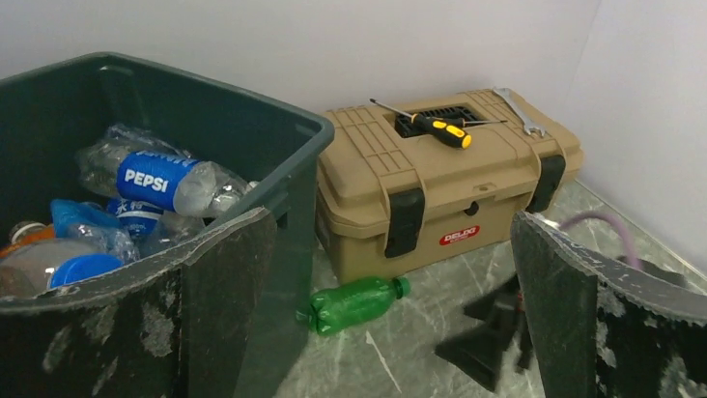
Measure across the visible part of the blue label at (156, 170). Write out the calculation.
True span ≈ 5.0 cm
Edge pixels: (148, 201), (161, 154)
Apparent span = √((161 − 148)² + (201 − 154)²) = 49 px
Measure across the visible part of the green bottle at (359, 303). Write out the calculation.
True span ≈ 5.9 cm
Edge pixels: (353, 282), (365, 322)
Apparent span = √((365 − 353)² + (322 − 282)²) = 42 px
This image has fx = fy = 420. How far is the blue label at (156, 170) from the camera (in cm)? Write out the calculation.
Distance = focal length × true span / apparent span = 420 × 5.0 / 49 = 42.9 cm
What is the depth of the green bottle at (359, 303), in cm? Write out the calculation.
Distance = focal length × true span / apparent span = 420 × 5.9 / 42 = 59.0 cm
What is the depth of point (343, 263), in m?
0.598
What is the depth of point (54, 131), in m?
0.436
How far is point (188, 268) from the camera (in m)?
0.091
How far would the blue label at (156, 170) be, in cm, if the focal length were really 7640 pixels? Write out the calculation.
Distance = focal length × true span / apparent span = 7640 × 5.0 / 49 = 779.6 cm
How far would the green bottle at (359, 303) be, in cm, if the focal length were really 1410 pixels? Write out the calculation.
Distance = focal length × true span / apparent span = 1410 × 5.9 / 42 = 198.1 cm
